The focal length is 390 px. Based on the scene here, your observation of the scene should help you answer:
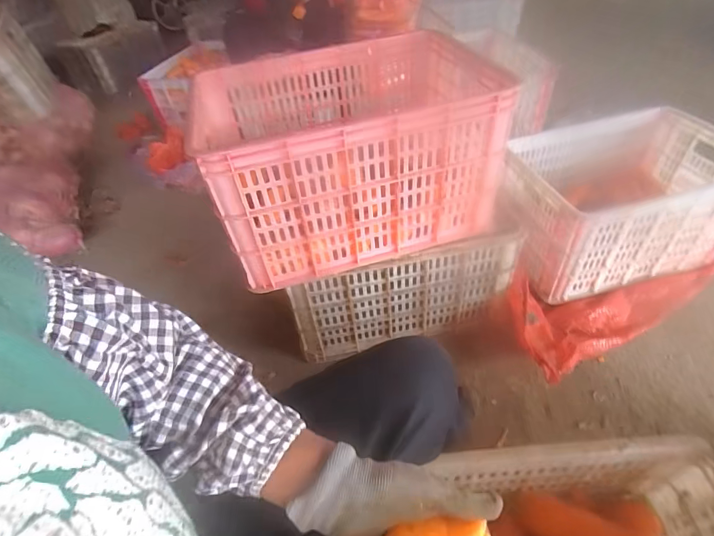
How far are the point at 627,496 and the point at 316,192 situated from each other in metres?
0.647

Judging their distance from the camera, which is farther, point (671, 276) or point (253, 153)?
point (671, 276)

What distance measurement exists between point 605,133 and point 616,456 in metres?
0.832

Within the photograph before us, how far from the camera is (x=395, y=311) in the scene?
81.7 cm

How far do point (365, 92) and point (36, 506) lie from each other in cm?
80.7

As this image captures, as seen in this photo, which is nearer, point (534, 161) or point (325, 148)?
point (325, 148)

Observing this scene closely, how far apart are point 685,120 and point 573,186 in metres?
0.280

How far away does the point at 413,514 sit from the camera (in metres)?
0.286

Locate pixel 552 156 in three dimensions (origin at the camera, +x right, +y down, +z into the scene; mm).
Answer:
(518, -297, 1019)

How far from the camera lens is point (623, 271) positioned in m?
0.899

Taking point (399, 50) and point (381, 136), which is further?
point (399, 50)

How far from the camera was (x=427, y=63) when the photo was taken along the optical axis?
77.1 centimetres

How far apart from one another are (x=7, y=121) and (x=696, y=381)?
2069 millimetres

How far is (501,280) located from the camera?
812 millimetres

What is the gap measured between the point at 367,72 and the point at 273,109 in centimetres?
20.7

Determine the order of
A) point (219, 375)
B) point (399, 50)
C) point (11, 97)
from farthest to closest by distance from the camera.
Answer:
point (11, 97) > point (399, 50) > point (219, 375)

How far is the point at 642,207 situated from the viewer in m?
0.744

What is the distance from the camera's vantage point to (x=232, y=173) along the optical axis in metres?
0.516

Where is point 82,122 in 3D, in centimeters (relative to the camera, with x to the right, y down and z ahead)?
(-115.8, -61.7, 163.6)

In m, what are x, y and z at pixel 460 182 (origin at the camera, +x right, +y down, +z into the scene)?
(0.173, -0.145, 0.647)

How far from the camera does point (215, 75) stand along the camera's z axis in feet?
2.378

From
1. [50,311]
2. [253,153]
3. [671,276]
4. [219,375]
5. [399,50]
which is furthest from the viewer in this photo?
[671,276]

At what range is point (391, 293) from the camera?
773mm
